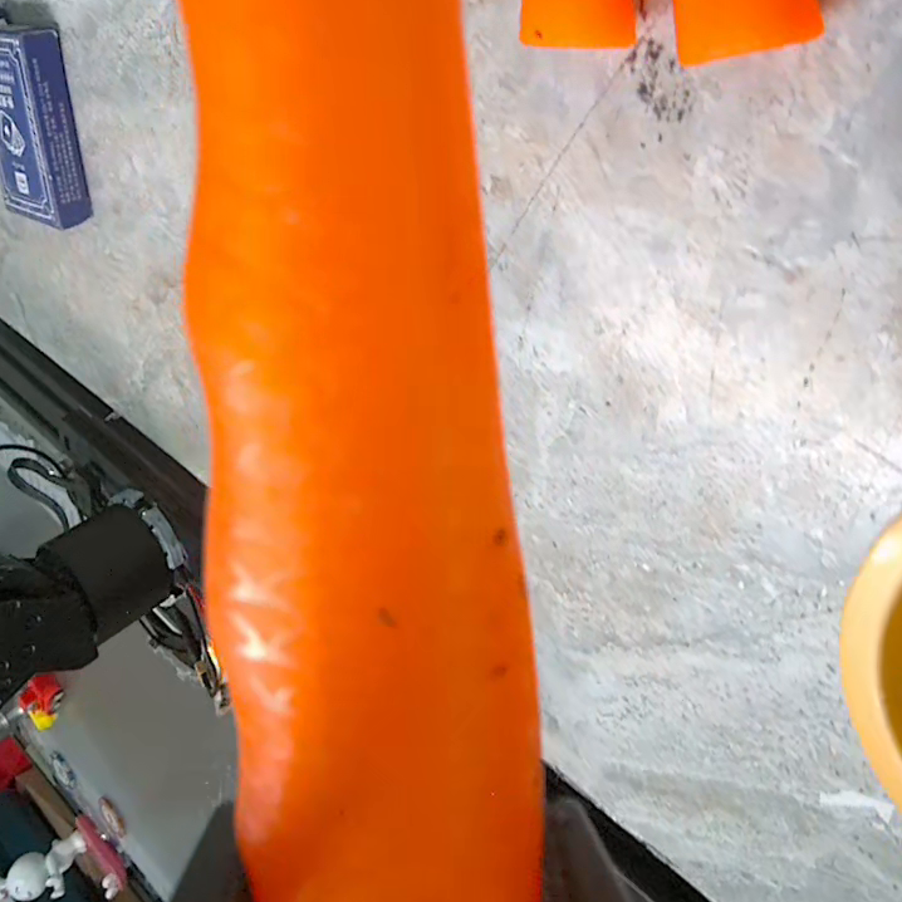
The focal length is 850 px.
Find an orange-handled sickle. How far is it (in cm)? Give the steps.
Location: (362, 529)
Edges: (204, 381), (493, 354)
Size in pixels = sqrt((493 - 204)**2 + (381 - 354)**2) = 290 px
True size ~ 2.4 cm
Distance = focal length * true size / size in pixels = 850 * 2.4 / 290 = 7.0 cm
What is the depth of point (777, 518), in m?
0.251
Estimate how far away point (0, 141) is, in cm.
44.6
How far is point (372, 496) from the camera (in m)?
0.067
